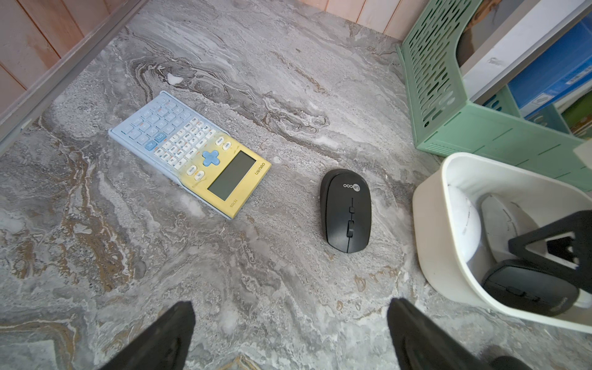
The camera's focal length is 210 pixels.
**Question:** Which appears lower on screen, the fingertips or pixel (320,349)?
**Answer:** Pixel (320,349).

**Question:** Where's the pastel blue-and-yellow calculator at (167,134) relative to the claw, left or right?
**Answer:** Left.

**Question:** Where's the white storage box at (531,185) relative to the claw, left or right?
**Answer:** Right.

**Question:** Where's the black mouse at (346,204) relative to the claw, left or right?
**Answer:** Right.

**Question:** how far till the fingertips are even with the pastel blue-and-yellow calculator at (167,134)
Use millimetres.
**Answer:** 172 millimetres.

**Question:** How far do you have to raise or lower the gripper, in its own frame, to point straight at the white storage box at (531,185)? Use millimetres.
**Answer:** Down 27 millimetres.

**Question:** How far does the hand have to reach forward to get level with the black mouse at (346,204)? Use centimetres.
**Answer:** 13.6 centimetres.

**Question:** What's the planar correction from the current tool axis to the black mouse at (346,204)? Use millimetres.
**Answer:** Right 62 millimetres, down 31 millimetres.

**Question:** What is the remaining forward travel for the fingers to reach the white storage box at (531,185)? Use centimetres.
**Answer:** 17.3 centimetres.

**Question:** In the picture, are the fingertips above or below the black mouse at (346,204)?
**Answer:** Below.

